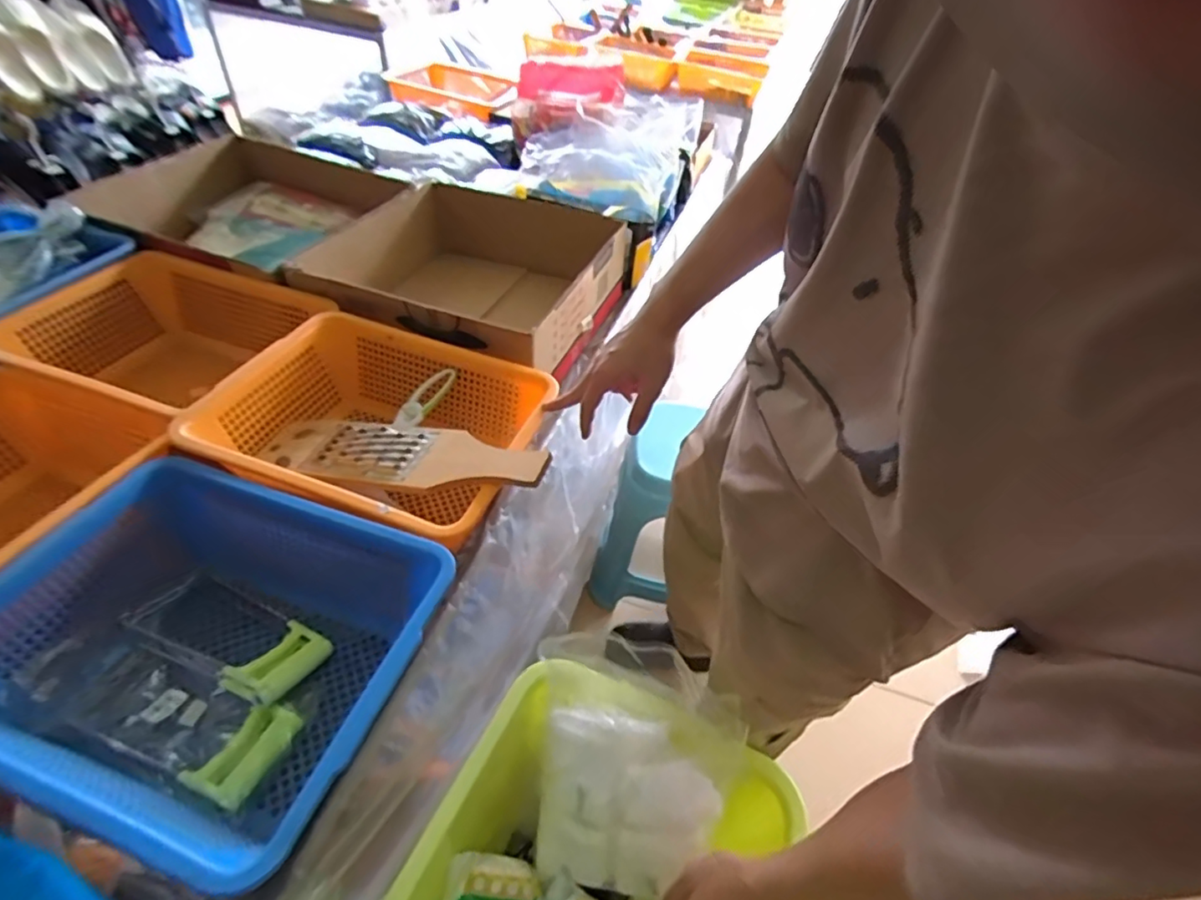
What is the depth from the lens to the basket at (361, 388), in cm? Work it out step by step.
Opposite edges: (187, 407), (487, 511)
Actual span parallel to the image plane ≈ 40.1 cm
Span in pixels = √((487 − 187)² + (511 − 407)²) = 318 px
Focal length ≈ 570 px
Distance from the camera = focal length × actual span ÷ span in pixels = 570 × 40.1 ÷ 318 = 71.9 cm
